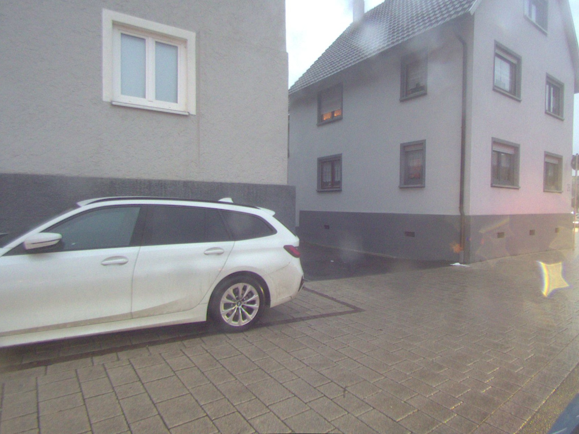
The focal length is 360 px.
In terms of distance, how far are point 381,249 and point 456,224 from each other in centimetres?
299

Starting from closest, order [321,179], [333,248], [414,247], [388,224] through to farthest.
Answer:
[414,247] → [388,224] → [333,248] → [321,179]

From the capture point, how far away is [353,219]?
13.6 meters

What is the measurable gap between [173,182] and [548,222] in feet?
43.4

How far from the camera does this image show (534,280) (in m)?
7.44

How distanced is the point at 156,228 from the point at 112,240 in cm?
41

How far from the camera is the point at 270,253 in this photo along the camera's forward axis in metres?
4.28

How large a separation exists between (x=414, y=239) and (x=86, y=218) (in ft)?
32.1

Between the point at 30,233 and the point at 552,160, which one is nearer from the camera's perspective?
the point at 30,233

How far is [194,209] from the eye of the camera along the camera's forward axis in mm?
4021

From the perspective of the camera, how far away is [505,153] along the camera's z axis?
11405mm

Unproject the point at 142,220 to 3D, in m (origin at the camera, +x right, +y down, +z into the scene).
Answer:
(-1.48, 0.03, 3.67)

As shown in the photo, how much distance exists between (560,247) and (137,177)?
15.0m

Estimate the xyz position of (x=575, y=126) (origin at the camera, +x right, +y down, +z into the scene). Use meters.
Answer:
(11.75, -3.58, 14.29)

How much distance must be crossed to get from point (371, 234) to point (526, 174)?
18.0 feet

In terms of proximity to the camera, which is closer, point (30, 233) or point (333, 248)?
point (30, 233)

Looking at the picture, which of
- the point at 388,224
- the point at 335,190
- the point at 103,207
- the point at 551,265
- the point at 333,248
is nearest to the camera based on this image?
the point at 103,207

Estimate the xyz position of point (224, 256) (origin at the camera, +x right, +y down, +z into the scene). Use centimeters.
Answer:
(-71, 42, 398)

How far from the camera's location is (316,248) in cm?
1304

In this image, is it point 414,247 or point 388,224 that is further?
point 388,224

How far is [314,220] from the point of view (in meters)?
15.7

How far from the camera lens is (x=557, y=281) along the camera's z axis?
7375 mm

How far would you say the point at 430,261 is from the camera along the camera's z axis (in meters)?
9.97
